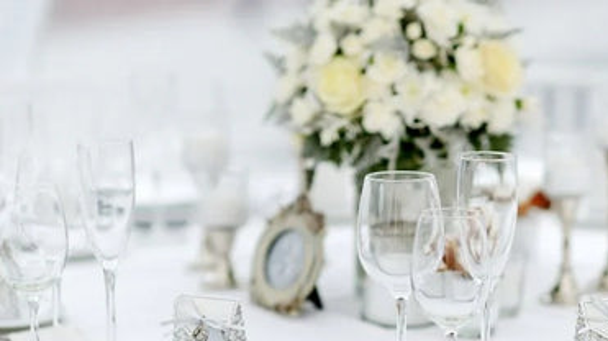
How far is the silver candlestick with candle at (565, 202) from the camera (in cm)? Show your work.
Edges: (566, 132), (566, 305)
Actual span ~ 20.7 cm
Span in the image = 305 - 132 = 173 px
Focal length ~ 2060 px
Depth = focal length * actual span / span in the image = 2060 * 20.7 / 173 = 246.5 cm
